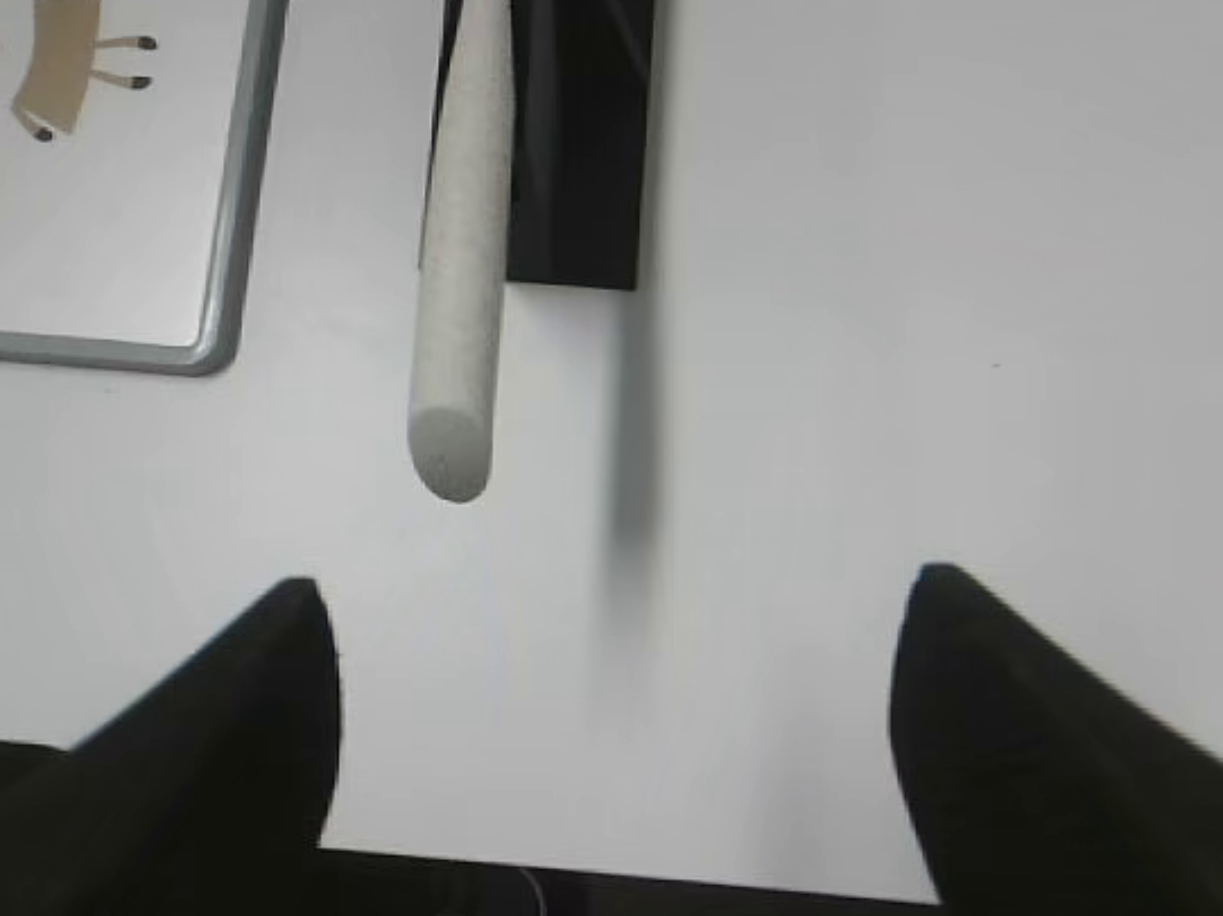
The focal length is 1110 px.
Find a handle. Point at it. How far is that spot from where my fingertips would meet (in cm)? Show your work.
Where the fingertips would meet: at (621, 663), depth ≈ 12.1 cm
Handle: at (464, 234), depth ≈ 24.5 cm
Forward = object depth − fingertip depth = 24.5 − 12.1 = 12.4 cm
Right of the fingertips ≈ -3.6 cm
Down from the fingertips ≈ -6.9 cm
Straight-line distance = √(forward² + right² + down²) = √(12.4² + (-3.6)² + (-6.9)²) = 14.6 cm
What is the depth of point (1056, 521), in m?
0.381
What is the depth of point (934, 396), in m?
0.388
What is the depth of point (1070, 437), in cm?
38.6
